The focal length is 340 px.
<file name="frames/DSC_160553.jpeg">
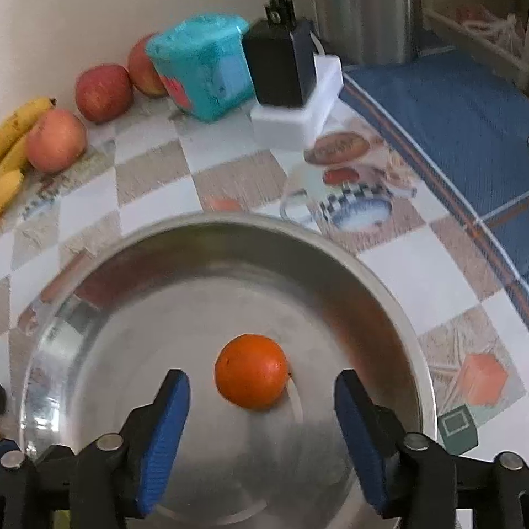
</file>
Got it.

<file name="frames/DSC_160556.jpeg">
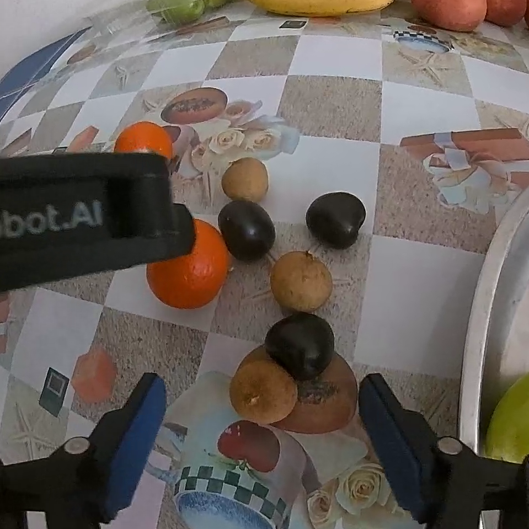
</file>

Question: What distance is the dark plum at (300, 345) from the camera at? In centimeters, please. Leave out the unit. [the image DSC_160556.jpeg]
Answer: 12.5

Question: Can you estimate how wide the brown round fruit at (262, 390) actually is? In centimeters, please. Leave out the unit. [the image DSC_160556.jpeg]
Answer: 2.6

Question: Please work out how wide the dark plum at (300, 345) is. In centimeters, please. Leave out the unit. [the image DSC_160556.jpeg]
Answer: 2.6

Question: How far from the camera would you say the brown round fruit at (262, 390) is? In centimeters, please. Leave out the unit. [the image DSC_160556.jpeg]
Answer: 12.0

